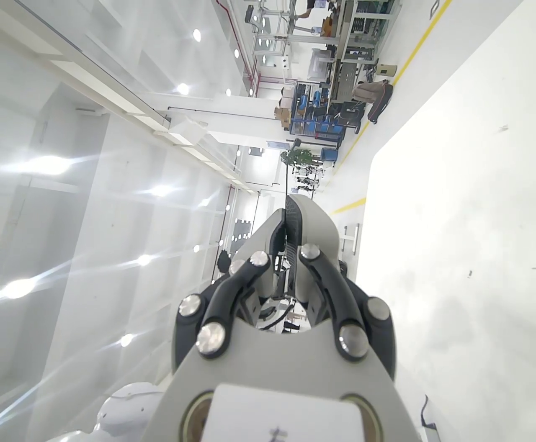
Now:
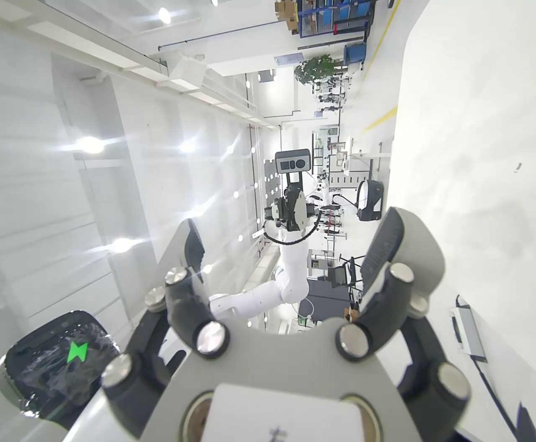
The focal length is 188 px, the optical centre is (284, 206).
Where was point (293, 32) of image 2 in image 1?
[285, 128]
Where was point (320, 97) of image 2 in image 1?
[298, 178]
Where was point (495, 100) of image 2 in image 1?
[440, 218]
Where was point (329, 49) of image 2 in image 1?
[310, 147]
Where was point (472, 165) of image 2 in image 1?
[429, 266]
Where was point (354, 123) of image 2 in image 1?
[324, 205]
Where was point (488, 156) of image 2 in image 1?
[441, 260]
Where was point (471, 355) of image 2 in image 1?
out of view
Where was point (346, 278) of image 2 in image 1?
hidden
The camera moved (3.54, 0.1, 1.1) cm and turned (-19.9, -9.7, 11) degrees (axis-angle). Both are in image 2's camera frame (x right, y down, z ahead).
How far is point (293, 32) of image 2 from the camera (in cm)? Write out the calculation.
Match in image 1: (285, 128)
Lens distortion: small
With the camera's turn undone = (285, 128) rotated by (19.9, 9.7, -11) degrees = (295, 31)
Shift in x = 295 - 293 = 2 px, too small to triangulate
Depth: about 377.2 cm
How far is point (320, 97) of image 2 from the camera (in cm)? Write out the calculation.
Match in image 1: (298, 178)
Lens distortion: small
With the camera's turn undone = (298, 178) rotated by (19.9, 9.7, -11) degrees = (321, 97)
Shift in x = 321 - 320 = 1 px, too small to triangulate
Depth: about 614.3 cm
